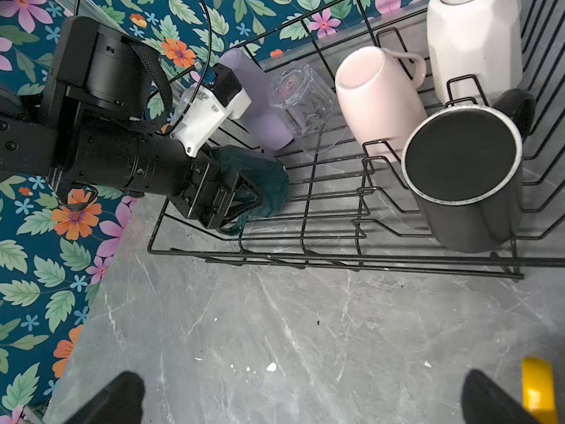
To make the lilac tumbler located at (x=261, y=120) bump the pale pink mug located at (x=378, y=98) by a sideways shove, should the shove go leftward or rightward, as the camera sees it? Rightward
Suppose a tracker confused the two and placed the lilac tumbler located at (x=261, y=120) at the pale pink mug located at (x=378, y=98)'s location. In the image, is its error toward the left or right? Right
If a ripple spread out evenly in all directions from the camera, which object would it pass first, the lilac tumbler located at (x=261, y=120) or the pale pink mug located at (x=378, y=98)? The pale pink mug
